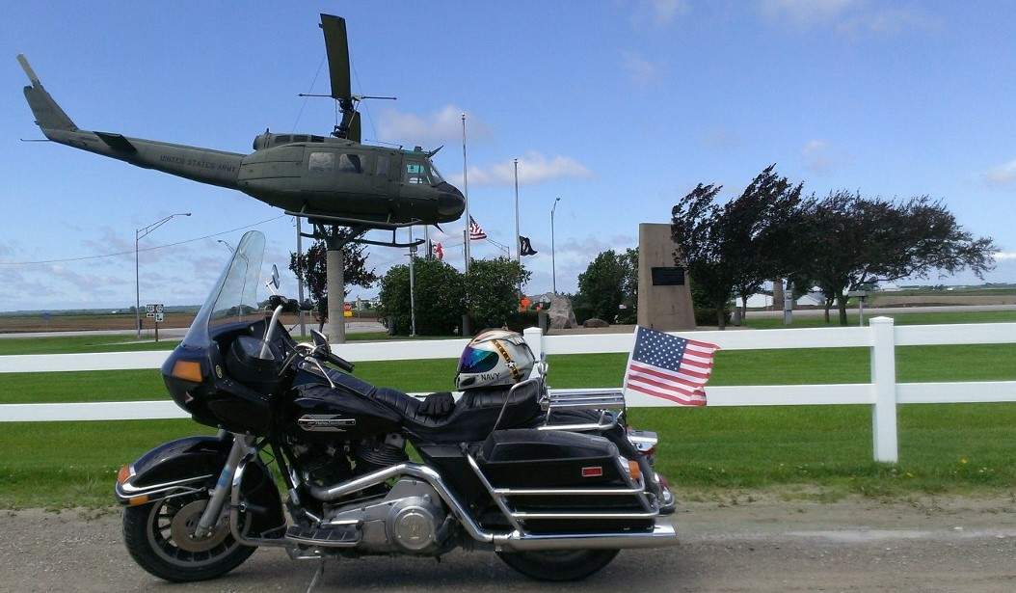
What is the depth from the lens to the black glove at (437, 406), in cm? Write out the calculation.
Edge pixels: (419, 406), (455, 406)
Real size across the view ≈ 19.0 cm
Size in the image = 455 - 419 = 36 px
Focal length ≈ 910 px
Distance = focal length * real size / size in the image = 910 * 19.0 / 36 = 480.3 cm
